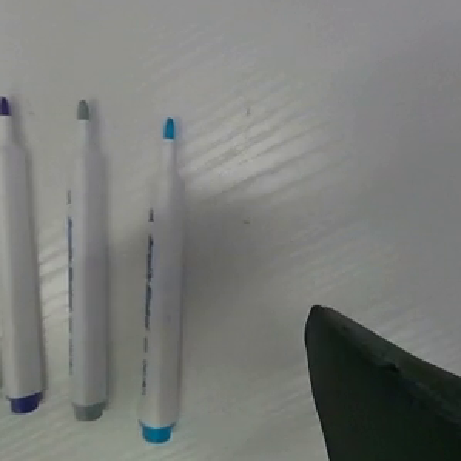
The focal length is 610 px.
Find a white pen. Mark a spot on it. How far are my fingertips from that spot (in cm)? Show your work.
Where the fingertips would meet: pixel (129, 325), depth ~ 14.9 cm
White pen: pixel (167, 215), depth ~ 21.2 cm
Ahead = object depth - fingertip depth = 21.2 - 14.9 = 6.3 cm
Right of the fingertips ~ 1.1 cm
Down from the fingertips ~ -3.0 cm
Straight-line distance = sqrt(ahead**2 + right**2 + down**2) = sqrt(6.3**2 + 1.1**2 + (-3.0)**2) = 7.1 cm
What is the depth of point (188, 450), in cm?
21.7
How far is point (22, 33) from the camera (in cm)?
21.5
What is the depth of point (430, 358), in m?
0.209
